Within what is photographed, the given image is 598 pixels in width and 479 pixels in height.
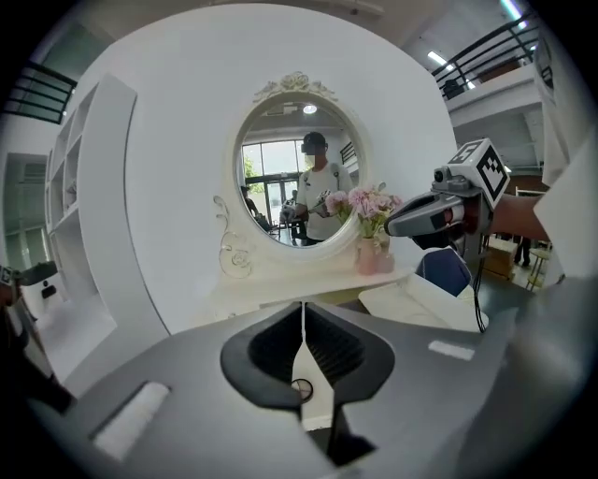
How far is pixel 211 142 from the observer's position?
0.380m

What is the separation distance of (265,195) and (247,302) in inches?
14.26

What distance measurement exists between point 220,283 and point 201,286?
9.7 centimetres

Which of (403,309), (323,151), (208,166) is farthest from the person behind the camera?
(323,151)

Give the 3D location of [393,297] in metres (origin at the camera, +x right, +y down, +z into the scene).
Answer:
(0.265, 0.171, 0.345)

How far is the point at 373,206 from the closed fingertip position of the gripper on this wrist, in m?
0.320

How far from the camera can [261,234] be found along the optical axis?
45.7cm

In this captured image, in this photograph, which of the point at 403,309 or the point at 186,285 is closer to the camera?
the point at 403,309

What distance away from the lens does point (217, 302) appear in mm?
414

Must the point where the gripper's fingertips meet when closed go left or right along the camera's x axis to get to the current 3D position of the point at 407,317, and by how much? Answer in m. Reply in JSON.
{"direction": "right", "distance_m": 0.249}

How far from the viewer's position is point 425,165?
505 mm

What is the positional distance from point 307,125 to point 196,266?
2.221ft

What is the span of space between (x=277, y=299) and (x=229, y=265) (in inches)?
8.52

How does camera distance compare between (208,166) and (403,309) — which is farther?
(208,166)

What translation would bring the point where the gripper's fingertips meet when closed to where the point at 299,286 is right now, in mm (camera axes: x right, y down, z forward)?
(-13, 104, 325)

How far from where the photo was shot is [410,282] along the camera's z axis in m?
0.427

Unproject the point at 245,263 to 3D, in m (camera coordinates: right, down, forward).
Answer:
(-0.195, 0.091, 0.469)

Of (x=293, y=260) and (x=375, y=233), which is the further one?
(x=293, y=260)

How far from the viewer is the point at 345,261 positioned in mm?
509

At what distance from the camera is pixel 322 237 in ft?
1.742

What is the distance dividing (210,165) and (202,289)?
1.546ft

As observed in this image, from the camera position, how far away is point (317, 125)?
44.7cm

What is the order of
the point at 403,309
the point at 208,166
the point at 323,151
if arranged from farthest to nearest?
the point at 323,151 → the point at 208,166 → the point at 403,309

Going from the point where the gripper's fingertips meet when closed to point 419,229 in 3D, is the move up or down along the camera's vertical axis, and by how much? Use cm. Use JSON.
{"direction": "up", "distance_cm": 6.3}

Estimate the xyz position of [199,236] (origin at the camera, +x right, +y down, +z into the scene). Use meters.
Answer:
(-0.364, -0.004, 0.442)

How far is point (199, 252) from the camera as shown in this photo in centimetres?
45.4

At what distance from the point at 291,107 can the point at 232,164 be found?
0.313 m
